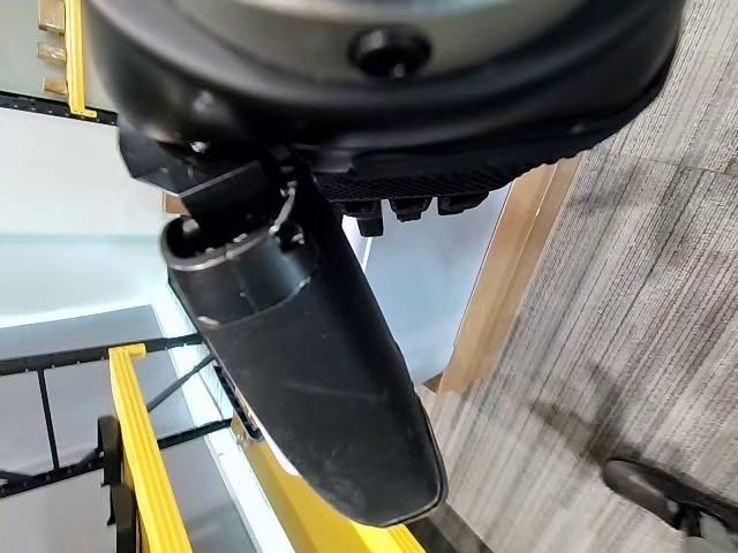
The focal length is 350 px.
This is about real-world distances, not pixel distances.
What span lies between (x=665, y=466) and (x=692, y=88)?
57.8 cm

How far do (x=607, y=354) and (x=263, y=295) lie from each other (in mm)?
698

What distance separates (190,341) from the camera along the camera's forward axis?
120.4cm

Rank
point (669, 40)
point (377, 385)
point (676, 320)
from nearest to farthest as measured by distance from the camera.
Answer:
point (669, 40), point (377, 385), point (676, 320)

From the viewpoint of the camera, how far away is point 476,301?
0.657 meters

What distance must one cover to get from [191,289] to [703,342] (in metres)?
0.694

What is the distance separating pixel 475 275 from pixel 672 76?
0.405 meters

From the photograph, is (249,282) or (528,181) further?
(528,181)

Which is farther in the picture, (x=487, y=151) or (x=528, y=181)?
(x=528, y=181)

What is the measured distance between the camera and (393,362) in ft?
0.279

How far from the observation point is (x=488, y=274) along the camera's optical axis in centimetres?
64.0

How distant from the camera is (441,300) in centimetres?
57.6

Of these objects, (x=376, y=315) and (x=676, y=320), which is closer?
(x=376, y=315)

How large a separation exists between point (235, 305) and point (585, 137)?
0.238 ft

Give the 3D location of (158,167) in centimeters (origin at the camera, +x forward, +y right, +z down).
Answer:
(6.2, -3.8, -2.1)

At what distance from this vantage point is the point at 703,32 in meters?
0.478

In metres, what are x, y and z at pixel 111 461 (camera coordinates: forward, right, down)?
(0.937, -0.700, 0.473)

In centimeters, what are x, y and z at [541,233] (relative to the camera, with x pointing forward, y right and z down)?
(66.4, 32.7, -10.3)

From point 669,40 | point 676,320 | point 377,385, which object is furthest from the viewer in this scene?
point 676,320

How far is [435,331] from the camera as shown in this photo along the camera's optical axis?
613 mm

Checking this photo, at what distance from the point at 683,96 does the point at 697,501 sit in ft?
1.984

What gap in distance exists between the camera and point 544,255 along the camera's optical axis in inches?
26.26

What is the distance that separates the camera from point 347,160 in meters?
0.065
